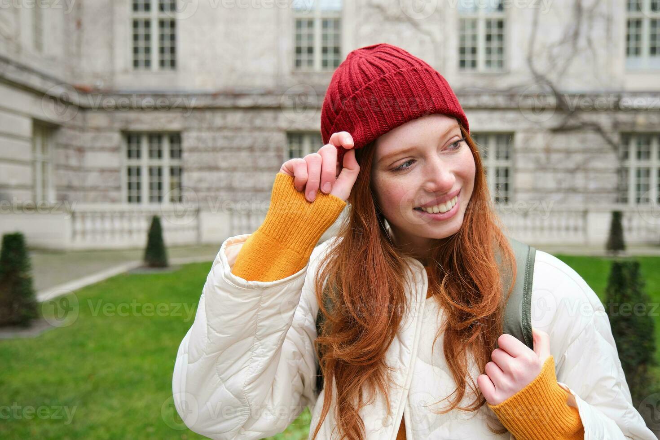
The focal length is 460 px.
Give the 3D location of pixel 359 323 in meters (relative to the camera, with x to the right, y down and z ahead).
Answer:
(0.09, 0.33, 1.46)

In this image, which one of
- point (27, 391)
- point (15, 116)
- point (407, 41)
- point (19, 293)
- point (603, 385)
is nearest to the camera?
point (603, 385)

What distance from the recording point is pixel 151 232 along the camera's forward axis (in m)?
9.96

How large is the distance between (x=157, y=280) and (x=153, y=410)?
15.8 feet

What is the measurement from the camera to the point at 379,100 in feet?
4.81

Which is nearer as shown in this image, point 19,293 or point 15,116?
point 19,293

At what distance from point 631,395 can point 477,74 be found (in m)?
13.8

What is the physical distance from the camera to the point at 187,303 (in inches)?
266

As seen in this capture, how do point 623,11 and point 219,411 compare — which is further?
point 623,11

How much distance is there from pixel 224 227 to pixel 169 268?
4224mm

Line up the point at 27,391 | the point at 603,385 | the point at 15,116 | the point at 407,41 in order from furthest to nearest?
the point at 407,41
the point at 15,116
the point at 27,391
the point at 603,385

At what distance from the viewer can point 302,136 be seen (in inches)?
613

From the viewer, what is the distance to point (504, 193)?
15531mm

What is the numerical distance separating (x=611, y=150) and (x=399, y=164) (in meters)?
16.2

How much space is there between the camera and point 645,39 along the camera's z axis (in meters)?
15.3

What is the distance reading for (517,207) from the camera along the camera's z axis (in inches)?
548

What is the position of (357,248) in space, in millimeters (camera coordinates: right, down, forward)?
(93, 99, 1590)

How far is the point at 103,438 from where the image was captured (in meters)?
3.51

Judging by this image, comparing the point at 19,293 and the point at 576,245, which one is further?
the point at 576,245

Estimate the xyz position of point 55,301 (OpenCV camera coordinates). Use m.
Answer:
(-4.14, 1.23, 6.99)

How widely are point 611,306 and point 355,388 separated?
8.67ft

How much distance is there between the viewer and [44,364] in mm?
4766

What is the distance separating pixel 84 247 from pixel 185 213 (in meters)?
2.85
